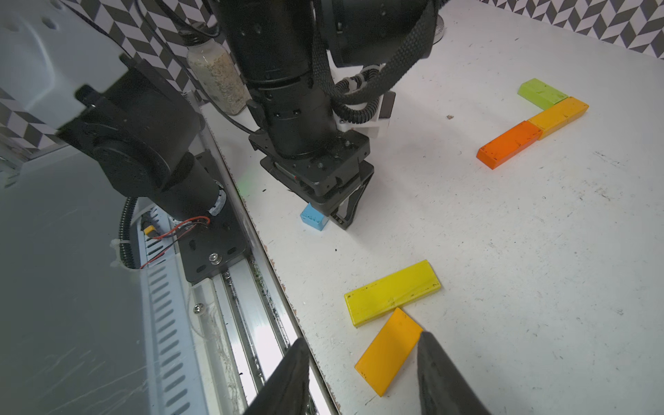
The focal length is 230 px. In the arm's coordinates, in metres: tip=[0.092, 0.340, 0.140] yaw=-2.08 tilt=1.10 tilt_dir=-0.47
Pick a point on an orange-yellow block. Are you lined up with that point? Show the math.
Orange-yellow block: at (390, 350)
Spot straight below the gripper: (361, 374)
Error right in the picture ≈ 0.025 m
Error up in the picture ≈ 0.015 m
Picture right, in the arm's axes = (cos(yaw), sin(yaw)) = (cos(-2.08), sin(-2.08)) = (-0.487, -0.873)
Picture up, in the arm's axes = (-sin(yaw), cos(yaw)) = (0.873, -0.487)
Move = error right · picture right + error up · picture up = 0.025 · (-0.487, -0.873) + 0.015 · (0.873, -0.487) = (0.001, -0.029) m
Target = tip + move = (0.092, 0.340) + (0.001, -0.029) = (0.093, 0.311) m
Distance to move = √(0.001² + (-0.029)²) = 0.029 m
Lined up (within 0.02 m)? 0.029 ≥ 0.02, so no
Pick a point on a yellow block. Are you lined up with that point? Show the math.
Yellow block: at (392, 293)
Spot straight below the gripper: (361, 374)
Error right in the picture ≈ 0.031 m
Error up in the picture ≈ 0.060 m
Picture right, in the arm's axes = (cos(yaw), sin(yaw)) = (cos(-2.08), sin(-2.08)) = (-0.487, -0.873)
Picture up, in the arm's axes = (-sin(yaw), cos(yaw)) = (0.873, -0.487)
Move = error right · picture right + error up · picture up = 0.031 · (-0.487, -0.873) + 0.060 · (0.873, -0.487) = (0.037, -0.056) m
Target = tip + move = (0.092, 0.340) + (0.037, -0.056) = (0.129, 0.284) m
Distance to move = √(0.037² + (-0.056)²) = 0.067 m
Lined up (within 0.02 m)? 0.067 ≥ 0.02, so no
